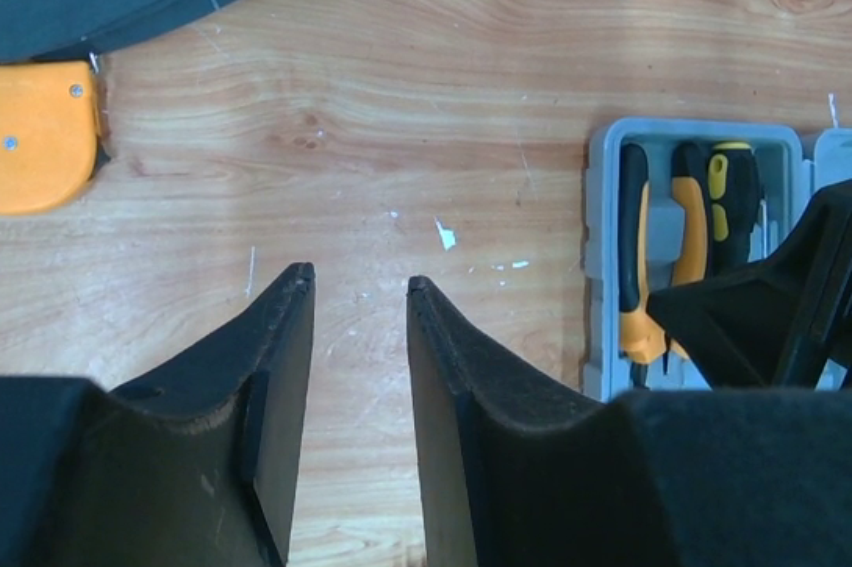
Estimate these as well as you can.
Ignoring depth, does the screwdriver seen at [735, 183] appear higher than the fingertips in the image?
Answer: yes
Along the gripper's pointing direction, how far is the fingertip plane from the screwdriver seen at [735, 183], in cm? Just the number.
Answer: 12.6
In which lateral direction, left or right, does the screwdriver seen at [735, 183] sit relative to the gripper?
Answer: right
